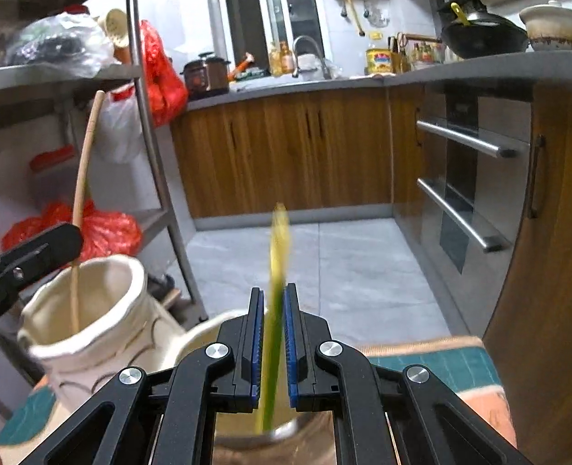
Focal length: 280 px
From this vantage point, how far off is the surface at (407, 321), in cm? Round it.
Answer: 88 cm
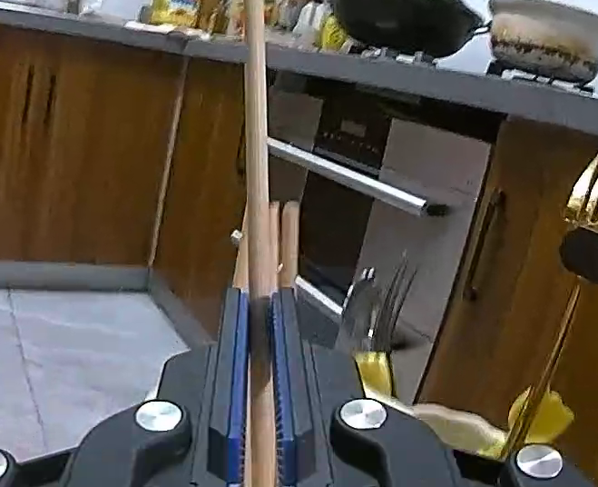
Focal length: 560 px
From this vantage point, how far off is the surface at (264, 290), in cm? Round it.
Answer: 13 cm
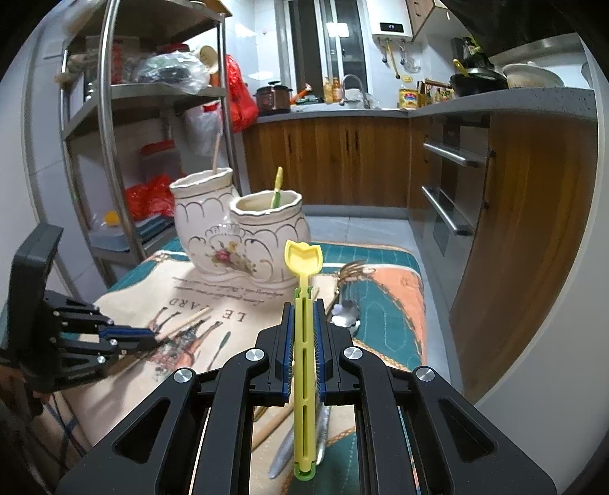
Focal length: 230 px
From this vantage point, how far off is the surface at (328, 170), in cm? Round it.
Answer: 159 cm
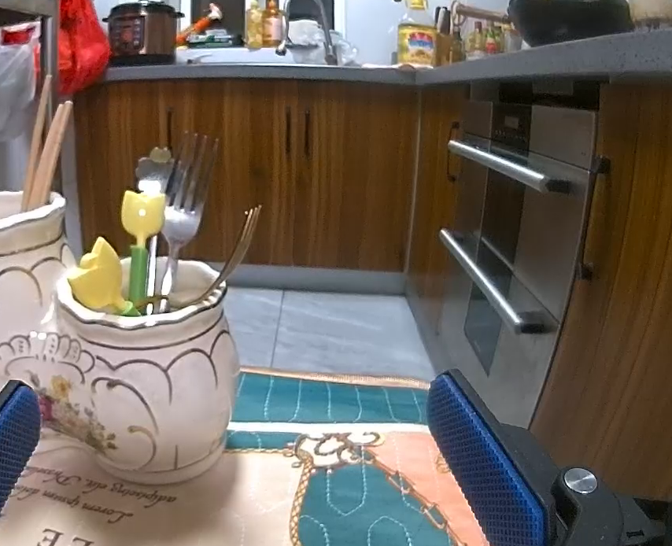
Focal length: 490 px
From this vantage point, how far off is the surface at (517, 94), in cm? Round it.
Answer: 79 cm
